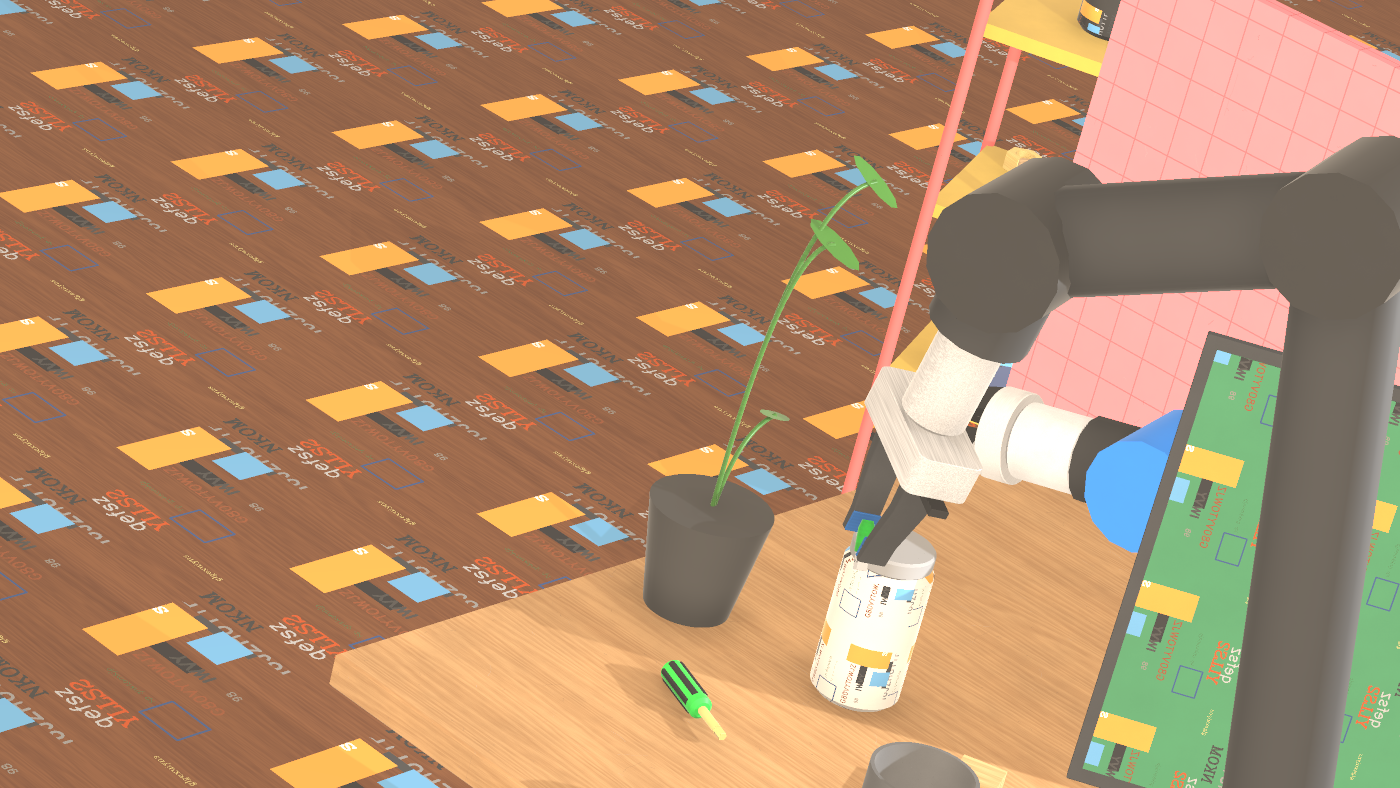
How much is the distance from the screwdriver at (690, 694) to the jar at (873, 627)?
(A) 16 cm
(B) 34 cm
(C) 49 cm
(D) 23 cm
(A)
the depth at the point at (277, 120)?
(A) 584 cm
(B) 333 cm
(A)
The point at (1086, 472) vs the point at (42, 347): is the first one farther from the camera?
(A) No
(B) Yes
(A)
Which is nearest the camera out of the point at (1158, 781) and the point at (399, 40)?
(A) the point at (399, 40)
(B) the point at (1158, 781)
(B)
I'd like the distance from the camera to the jar at (873, 627).
(A) 517 cm
(B) 187 cm
(C) 860 cm
(D) 311 cm
(D)
